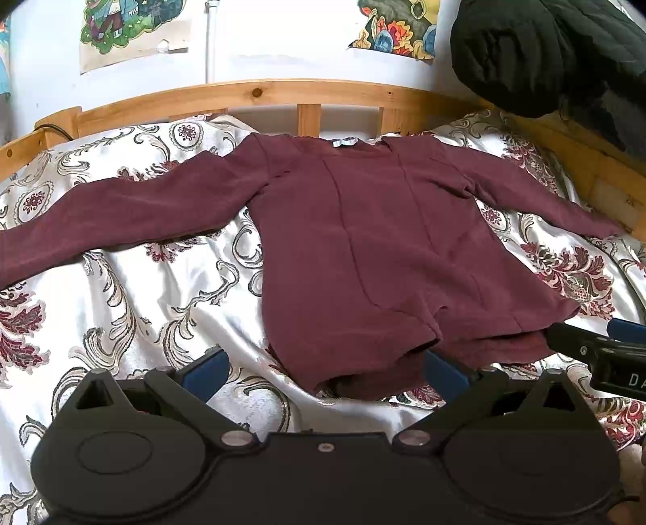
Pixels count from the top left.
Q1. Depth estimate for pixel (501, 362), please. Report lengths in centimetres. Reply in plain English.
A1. I'd estimate 23.3 cm.

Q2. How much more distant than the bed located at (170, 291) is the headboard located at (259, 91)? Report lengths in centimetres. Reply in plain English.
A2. Close to 21.6 cm.

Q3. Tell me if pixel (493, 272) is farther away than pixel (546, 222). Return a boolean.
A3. False

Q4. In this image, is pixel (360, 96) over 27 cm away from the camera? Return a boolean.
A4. True

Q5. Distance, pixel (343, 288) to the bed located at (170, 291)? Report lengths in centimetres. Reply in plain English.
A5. Roughly 18.2 cm in a straight line.

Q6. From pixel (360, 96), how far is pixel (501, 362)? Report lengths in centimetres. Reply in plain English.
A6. approx 57.4 cm

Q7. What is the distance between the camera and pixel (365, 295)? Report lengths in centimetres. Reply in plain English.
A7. 30.7 cm.

